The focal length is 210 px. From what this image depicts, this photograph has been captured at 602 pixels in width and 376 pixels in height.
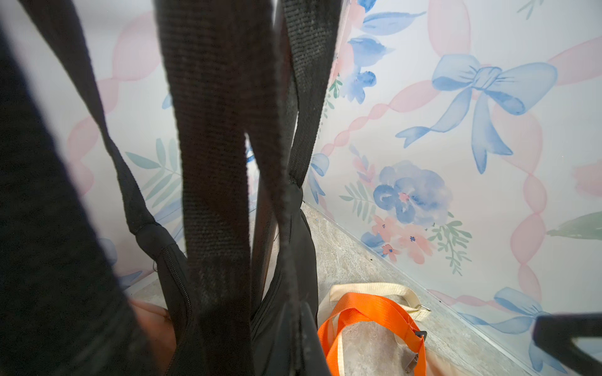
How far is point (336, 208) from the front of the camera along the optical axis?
618mm

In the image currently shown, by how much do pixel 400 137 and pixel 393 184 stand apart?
101 millimetres

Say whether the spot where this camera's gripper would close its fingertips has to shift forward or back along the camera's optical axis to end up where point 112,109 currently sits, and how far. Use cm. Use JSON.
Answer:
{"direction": "forward", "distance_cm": 14.9}

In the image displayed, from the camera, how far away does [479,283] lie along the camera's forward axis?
436 mm

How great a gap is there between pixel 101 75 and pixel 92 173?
0.110 metres

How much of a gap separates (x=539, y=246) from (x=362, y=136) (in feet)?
1.155

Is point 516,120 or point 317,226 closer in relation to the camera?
point 516,120

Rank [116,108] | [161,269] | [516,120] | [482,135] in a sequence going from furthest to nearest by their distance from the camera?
1. [482,135]
2. [516,120]
3. [116,108]
4. [161,269]

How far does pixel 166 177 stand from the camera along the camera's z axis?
337mm

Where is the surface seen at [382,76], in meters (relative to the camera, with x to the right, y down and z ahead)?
(0.167, -0.210, 0.412)

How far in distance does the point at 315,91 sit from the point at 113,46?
248mm

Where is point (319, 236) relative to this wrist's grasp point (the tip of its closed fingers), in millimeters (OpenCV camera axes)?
(55, 54, 424)

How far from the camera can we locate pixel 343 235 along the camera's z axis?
54.0 centimetres

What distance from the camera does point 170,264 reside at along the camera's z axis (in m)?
0.214

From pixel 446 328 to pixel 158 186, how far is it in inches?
22.79

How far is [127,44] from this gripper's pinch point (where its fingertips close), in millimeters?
302

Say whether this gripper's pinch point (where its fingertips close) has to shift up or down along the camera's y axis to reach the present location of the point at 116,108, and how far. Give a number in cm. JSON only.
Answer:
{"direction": "up", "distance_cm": 14.1}

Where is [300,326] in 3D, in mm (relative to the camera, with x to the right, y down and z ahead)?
(1, 46, 76)

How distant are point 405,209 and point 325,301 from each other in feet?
0.868

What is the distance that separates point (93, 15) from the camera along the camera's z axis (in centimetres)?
20.0

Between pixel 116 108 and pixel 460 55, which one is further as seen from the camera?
pixel 460 55

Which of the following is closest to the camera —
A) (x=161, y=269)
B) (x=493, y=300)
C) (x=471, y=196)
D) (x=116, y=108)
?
(x=161, y=269)

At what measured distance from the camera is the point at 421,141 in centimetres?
41.0

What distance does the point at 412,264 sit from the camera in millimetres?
523

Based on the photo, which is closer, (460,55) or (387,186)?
(460,55)

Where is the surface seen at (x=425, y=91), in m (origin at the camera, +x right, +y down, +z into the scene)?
(0.230, -0.167, 0.376)

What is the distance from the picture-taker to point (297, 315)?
0.265 feet
